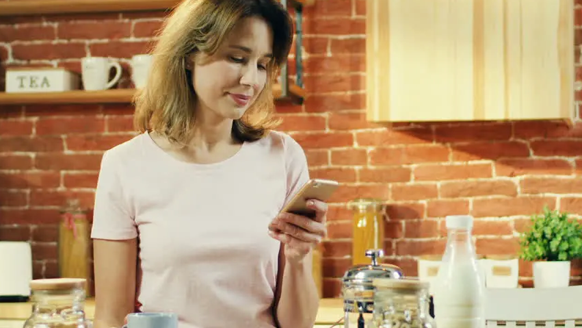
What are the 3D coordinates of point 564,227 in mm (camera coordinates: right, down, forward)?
(945, 220, 3608)

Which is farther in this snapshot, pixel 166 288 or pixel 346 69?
pixel 346 69

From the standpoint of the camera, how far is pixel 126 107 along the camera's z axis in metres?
4.08

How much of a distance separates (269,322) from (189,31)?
62 centimetres

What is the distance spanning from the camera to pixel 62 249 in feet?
12.9

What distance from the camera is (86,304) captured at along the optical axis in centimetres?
351

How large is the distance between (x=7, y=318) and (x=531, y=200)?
6.31ft

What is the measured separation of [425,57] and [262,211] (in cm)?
153

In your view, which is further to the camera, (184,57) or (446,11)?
(446,11)

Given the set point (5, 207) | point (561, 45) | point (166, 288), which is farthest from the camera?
point (5, 207)

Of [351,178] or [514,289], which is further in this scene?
[351,178]

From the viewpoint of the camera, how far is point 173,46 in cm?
218

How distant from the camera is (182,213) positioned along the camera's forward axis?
2154 millimetres

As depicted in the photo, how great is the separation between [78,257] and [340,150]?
1068mm

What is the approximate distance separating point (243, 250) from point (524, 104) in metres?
1.67

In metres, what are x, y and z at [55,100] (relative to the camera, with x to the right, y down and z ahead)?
(-0.91, -0.25, 4.01)

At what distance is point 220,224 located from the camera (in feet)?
7.03

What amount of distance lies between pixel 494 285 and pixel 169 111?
1.72 m

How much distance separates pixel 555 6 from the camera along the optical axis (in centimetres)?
348

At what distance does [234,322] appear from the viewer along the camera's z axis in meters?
2.12

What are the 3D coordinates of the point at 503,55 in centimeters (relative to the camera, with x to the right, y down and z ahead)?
(71, -36, 351)

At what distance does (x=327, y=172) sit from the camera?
395cm

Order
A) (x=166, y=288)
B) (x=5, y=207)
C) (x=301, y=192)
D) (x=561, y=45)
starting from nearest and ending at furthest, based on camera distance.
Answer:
(x=301, y=192) < (x=166, y=288) < (x=561, y=45) < (x=5, y=207)
